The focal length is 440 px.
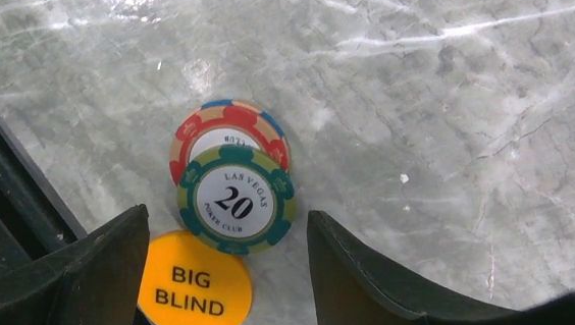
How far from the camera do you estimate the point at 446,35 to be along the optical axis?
0.135m

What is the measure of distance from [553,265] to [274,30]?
122 mm

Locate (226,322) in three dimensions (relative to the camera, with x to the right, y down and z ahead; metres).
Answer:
(-0.025, 0.064, 0.174)

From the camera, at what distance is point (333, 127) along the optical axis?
148 millimetres

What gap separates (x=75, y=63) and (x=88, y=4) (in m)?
0.021

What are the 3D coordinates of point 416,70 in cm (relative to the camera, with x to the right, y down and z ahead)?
(3.9, -2.8, 14.0)

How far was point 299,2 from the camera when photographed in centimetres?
13.5

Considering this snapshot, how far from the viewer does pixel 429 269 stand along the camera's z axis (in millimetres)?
163

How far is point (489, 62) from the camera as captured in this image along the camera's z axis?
13.7cm

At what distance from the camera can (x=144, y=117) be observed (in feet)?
0.498

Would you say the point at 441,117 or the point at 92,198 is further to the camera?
the point at 92,198

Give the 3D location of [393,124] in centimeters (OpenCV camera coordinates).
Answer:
(3.3, -1.2, 14.6)

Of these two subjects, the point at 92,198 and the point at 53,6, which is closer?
the point at 53,6

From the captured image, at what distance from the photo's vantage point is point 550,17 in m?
0.132

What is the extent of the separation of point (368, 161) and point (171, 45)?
0.076 m

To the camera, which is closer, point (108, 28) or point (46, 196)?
point (108, 28)

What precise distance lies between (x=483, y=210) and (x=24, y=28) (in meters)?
0.168

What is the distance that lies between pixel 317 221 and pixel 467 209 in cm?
5.6

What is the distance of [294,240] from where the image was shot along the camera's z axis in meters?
0.163

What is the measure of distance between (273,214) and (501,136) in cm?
7.5

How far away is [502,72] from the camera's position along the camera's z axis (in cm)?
13.8
